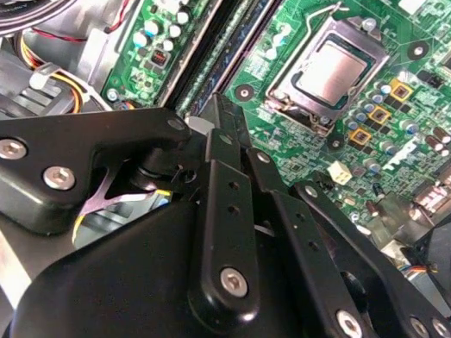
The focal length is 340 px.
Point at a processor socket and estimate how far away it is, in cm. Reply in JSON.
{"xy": [322, 79], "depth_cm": 20.8}
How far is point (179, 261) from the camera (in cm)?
7.2
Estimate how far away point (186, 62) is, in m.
0.19
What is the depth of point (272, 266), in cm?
8.4
